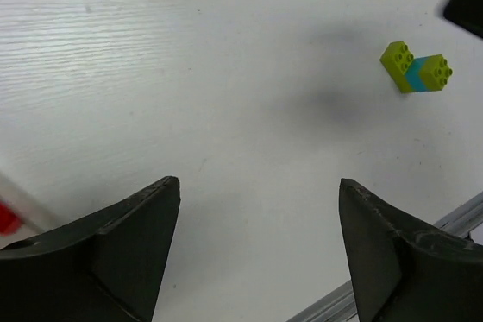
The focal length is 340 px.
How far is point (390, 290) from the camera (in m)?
0.084
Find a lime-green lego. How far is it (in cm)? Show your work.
Position in the image: (398, 58)
Opposite edges: (390, 75), (412, 60)
Size in the image = sqrt((412 - 390)^2 + (75 - 60)^2) = 27 px
Real size: about 3.3 cm
Distance from the camera = focal length * real size / size in the image = 340 * 3.3 / 27 = 41.6 cm
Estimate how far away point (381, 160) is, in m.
0.450
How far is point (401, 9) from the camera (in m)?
0.452
